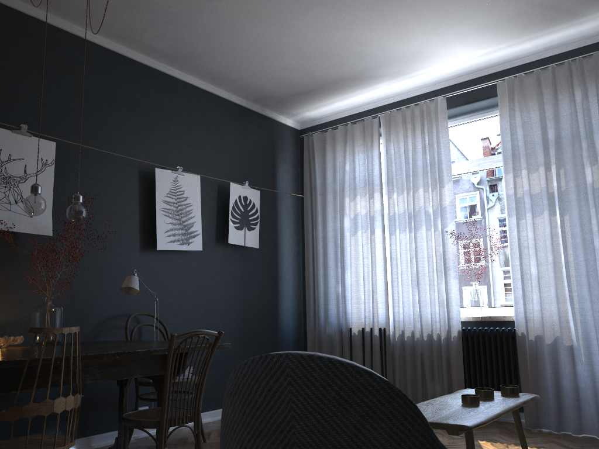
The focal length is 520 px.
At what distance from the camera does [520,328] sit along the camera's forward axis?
13.2 feet

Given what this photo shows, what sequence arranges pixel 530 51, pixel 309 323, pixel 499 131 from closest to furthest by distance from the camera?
pixel 530 51 < pixel 499 131 < pixel 309 323

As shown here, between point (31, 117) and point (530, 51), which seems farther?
point (530, 51)

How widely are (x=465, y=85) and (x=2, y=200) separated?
3.83m

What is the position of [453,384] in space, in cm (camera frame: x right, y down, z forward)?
(126, 124, 426)

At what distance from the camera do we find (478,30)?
3.97 metres

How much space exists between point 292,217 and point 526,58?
2.69 metres

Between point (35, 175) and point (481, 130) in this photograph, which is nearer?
point (35, 175)

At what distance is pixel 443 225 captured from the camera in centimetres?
446

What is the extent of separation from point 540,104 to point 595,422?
2.37 metres

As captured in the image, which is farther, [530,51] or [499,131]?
[499,131]

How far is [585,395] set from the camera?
3.68 m

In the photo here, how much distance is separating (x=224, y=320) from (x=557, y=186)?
9.71ft

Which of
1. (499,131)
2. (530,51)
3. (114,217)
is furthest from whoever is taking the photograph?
(499,131)

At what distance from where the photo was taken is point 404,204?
4.75m

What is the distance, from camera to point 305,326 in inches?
217

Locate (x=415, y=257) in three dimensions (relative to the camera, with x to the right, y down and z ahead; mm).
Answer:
(1026, 219, 4584)

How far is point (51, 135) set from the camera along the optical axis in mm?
3593

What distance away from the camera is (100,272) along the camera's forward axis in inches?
148

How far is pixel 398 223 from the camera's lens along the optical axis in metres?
4.73

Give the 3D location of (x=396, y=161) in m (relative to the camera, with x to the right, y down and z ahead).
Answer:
(0.90, -0.66, 4.81)

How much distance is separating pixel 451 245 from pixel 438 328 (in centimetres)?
72

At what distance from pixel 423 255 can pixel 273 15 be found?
2.34m
